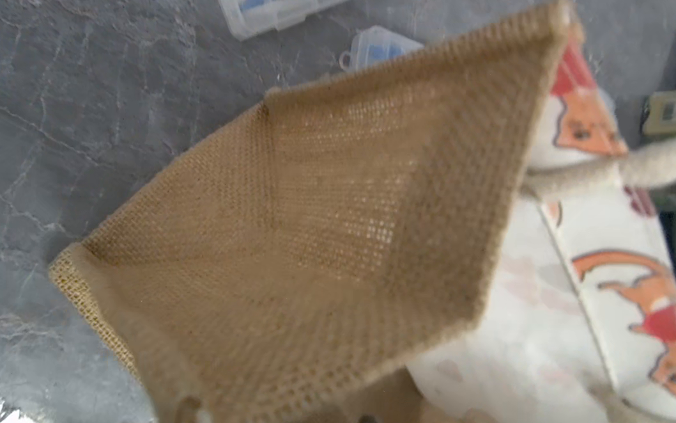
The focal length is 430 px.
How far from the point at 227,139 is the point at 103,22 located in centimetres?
7.3

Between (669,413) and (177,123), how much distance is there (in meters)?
0.213

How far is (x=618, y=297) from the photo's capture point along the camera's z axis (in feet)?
0.482

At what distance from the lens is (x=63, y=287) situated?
0.550ft

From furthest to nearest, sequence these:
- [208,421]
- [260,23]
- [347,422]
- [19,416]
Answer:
[347,422] > [260,23] > [19,416] > [208,421]

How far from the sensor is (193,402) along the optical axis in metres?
0.062

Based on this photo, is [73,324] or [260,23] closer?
[73,324]

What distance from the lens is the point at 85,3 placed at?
0.169 meters

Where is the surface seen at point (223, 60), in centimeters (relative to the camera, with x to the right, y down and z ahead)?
(-5.9, -7.2, 20.8)

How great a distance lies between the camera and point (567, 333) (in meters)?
0.163

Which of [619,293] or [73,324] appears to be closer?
[619,293]

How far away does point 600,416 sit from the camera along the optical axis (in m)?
0.171

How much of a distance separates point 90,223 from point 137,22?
0.089 metres

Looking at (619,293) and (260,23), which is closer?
(619,293)

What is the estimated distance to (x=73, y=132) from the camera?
6.70 inches

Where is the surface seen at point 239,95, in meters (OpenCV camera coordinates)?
(-0.052, -0.056, 0.215)

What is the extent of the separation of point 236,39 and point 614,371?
0.201 m

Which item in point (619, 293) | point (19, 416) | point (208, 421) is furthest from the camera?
point (19, 416)

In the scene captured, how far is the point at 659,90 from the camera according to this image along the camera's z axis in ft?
1.582

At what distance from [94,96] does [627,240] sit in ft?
0.657

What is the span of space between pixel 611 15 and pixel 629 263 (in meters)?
0.369

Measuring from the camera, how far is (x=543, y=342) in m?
0.172

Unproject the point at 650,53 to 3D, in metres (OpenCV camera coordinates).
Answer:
(0.303, -0.149, 0.467)
